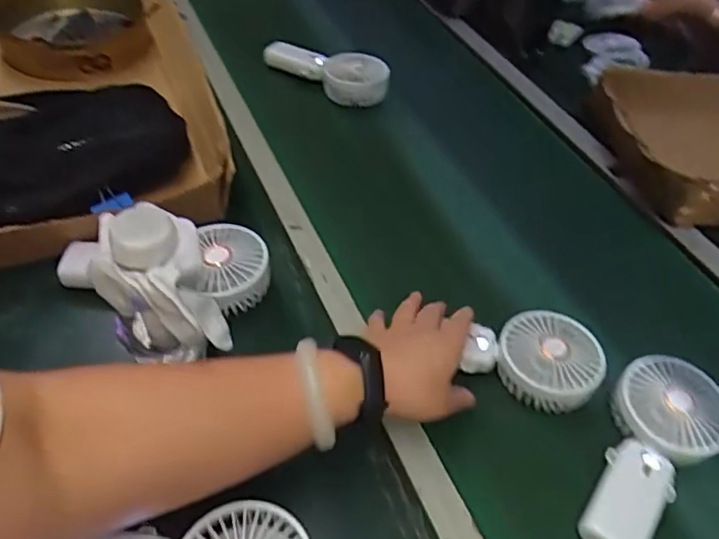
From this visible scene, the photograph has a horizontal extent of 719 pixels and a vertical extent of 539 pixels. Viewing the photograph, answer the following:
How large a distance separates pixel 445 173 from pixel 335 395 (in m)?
0.551

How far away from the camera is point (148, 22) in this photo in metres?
0.762

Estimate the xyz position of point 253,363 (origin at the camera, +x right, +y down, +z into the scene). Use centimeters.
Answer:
(-6.9, 6.2, 38.6)

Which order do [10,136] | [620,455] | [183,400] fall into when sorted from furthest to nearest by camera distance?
[10,136] → [620,455] → [183,400]

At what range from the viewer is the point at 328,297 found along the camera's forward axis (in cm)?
56.6

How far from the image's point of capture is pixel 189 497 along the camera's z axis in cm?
35.6

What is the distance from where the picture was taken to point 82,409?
1.063ft

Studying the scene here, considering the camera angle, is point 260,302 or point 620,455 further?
point 260,302

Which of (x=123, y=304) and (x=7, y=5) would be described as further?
(x=7, y=5)

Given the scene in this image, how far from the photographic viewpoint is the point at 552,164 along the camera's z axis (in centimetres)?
79.0

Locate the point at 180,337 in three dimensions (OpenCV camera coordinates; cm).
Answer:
(-12.4, 4.7, 40.8)

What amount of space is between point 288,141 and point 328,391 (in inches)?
22.34

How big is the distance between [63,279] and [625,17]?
3.184 feet

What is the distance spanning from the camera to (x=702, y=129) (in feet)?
3.041

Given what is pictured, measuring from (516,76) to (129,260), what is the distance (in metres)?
0.620

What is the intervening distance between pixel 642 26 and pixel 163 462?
1058mm

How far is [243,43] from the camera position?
857mm

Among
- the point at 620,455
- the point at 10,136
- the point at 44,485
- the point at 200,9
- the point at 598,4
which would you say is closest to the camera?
the point at 44,485

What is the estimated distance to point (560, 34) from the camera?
3.196 feet

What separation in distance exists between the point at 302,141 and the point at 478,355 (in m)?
0.490

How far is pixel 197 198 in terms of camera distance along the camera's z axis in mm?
569

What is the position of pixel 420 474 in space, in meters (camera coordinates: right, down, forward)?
(0.047, 0.158, 0.453)

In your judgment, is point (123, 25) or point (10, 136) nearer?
point (10, 136)
